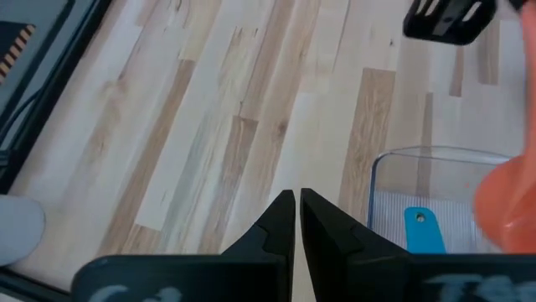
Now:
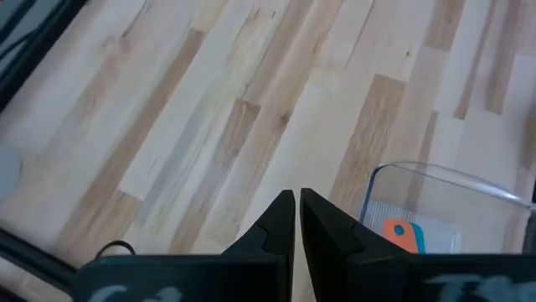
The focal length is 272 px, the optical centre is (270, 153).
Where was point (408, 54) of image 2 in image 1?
[391, 43]
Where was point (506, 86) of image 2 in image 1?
[496, 56]
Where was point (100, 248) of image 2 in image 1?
hidden
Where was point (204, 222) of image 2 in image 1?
[222, 242]
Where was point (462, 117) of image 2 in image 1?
[458, 94]
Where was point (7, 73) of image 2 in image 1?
[20, 133]
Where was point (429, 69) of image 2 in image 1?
[415, 53]
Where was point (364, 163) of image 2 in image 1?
[368, 156]
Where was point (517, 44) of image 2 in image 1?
[499, 13]
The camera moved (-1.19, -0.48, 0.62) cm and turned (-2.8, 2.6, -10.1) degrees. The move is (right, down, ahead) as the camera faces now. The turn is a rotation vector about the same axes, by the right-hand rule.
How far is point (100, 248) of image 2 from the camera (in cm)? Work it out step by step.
Same point in image 1: hidden, so can't triangulate
Estimated depth ≈ 34.3 cm
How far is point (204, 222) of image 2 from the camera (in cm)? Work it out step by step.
Same point in image 1: (222, 242)
Lens distortion: small
With the camera's turn undone = (222, 242) rotated by (2.8, -2.6, 10.1) degrees = (196, 218)
Disparity in x = 196 - 204 = -8 px, too small to triangulate
Estimated depth ≈ 34.7 cm
